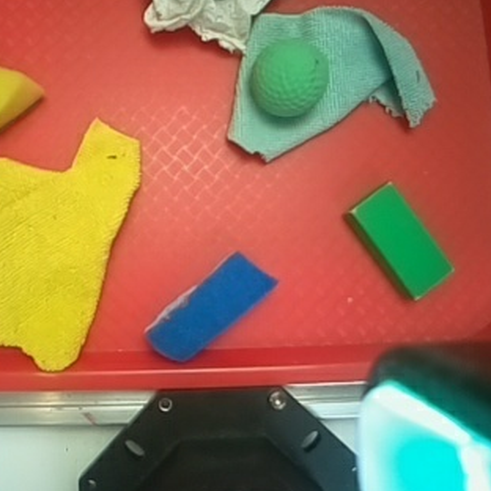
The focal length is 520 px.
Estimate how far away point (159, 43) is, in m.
0.300
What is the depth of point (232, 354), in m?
0.285
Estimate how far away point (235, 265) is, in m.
0.279
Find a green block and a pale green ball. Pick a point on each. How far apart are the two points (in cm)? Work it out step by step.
Green block: at (398, 241), depth ≈ 28.1 cm
Pale green ball: at (287, 74), depth ≈ 25.9 cm
Offset across the image ≈ 10.7 cm
Depth offset = 28.1 - 25.9 = 2.2 cm
Distance = √(offset across the image² + depth offset²) = √(10.7² + 2.2²) = 10.9 cm
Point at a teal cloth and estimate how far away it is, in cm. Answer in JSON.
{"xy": [376, 52], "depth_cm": 28.5}
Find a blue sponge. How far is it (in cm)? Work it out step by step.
Pixel: (211, 304)
Edge pixels: (158, 351), (259, 269)
Apparent size = √((259 - 158)² + (351 - 269)²) = 130 px
Actual size ≈ 7.0 cm
Depth = focal length · actual size / apparent size = 520 · 7.0 / 130 = 28.0 cm
